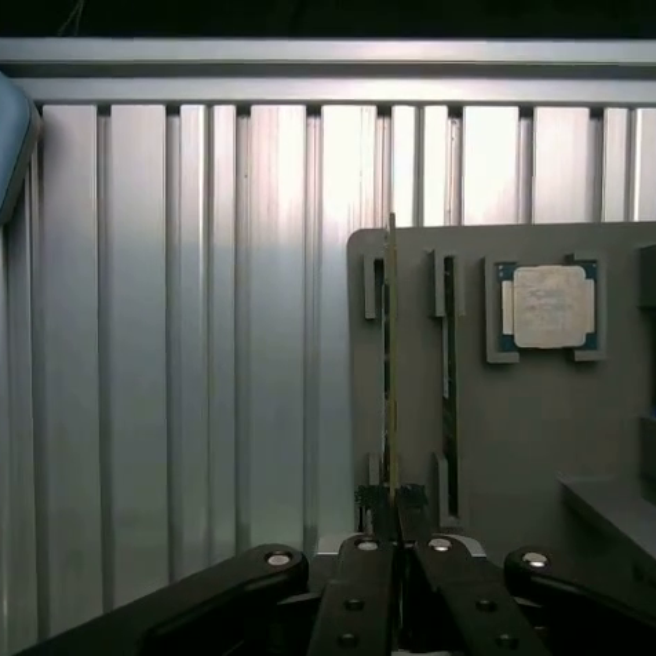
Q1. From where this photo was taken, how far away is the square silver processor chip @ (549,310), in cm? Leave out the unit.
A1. 28.5

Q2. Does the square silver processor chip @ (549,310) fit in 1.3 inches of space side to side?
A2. No

